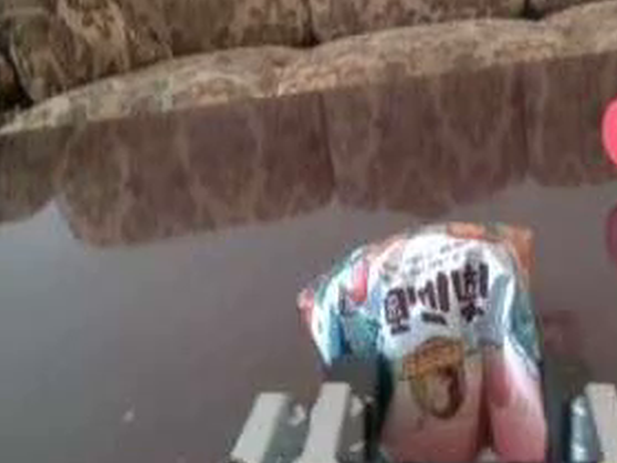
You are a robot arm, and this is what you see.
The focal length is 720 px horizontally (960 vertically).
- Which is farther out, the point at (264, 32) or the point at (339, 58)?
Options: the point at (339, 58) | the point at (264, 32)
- the point at (264, 32)
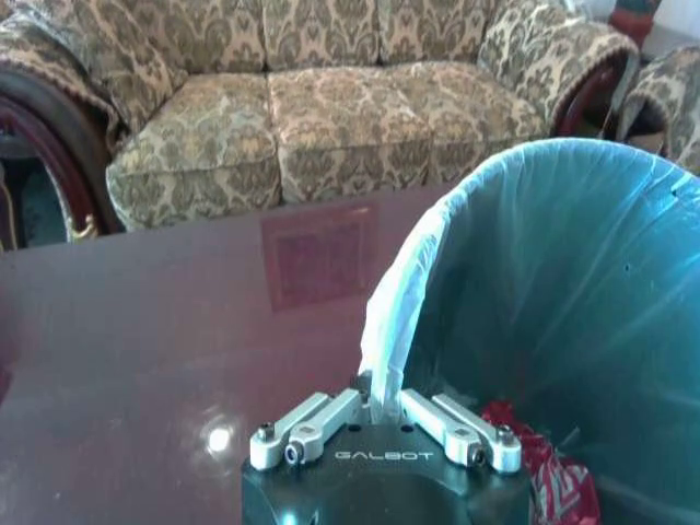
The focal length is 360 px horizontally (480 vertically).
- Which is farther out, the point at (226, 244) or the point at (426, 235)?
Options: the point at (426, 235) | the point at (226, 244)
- the point at (226, 244)
